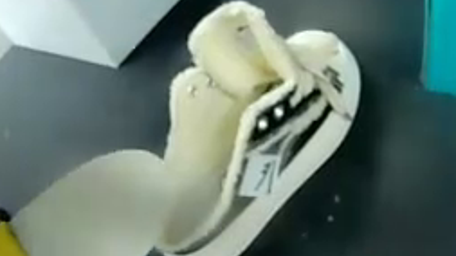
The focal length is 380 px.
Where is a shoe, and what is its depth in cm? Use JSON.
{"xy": [262, 109], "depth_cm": 25.8}
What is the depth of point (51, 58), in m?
0.638
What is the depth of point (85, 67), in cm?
57.0
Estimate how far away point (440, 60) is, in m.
0.287
